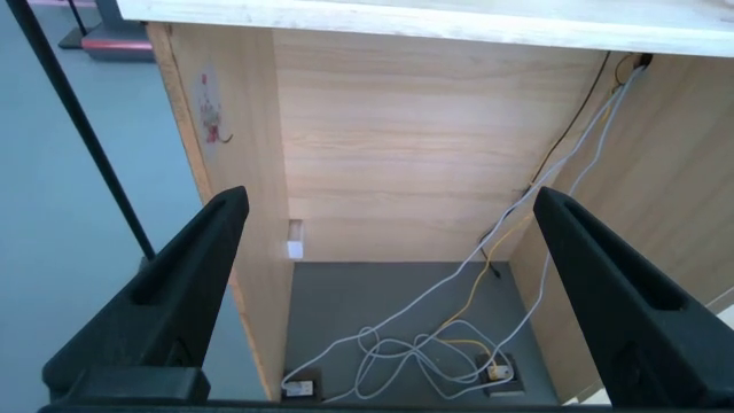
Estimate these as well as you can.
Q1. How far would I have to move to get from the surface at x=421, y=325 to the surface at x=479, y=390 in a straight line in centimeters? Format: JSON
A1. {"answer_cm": 22.8}

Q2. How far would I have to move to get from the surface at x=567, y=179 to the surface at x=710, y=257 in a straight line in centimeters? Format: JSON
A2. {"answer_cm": 38.6}

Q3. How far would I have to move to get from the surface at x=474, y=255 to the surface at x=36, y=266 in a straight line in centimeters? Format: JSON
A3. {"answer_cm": 137.1}

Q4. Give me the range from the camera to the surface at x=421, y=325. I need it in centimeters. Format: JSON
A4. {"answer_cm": 115.8}

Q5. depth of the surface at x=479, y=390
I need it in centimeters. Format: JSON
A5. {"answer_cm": 106.9}

